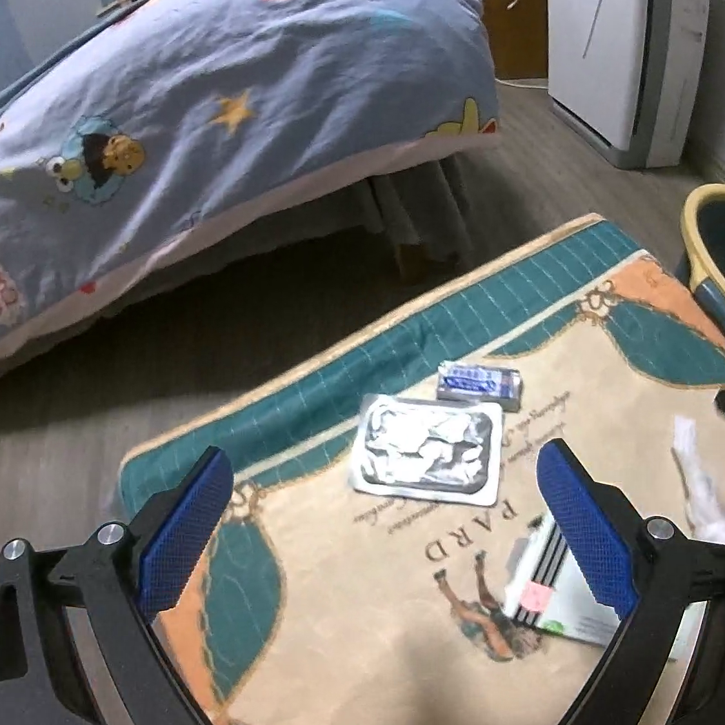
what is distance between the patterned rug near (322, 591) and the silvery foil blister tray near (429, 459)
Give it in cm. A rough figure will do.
11 cm.
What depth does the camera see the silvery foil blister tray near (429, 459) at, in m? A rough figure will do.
0.25 m.
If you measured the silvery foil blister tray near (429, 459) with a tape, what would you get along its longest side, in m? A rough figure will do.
0.10 m.
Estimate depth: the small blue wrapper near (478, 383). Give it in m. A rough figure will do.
0.27 m.
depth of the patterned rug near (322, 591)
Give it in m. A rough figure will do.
0.21 m.
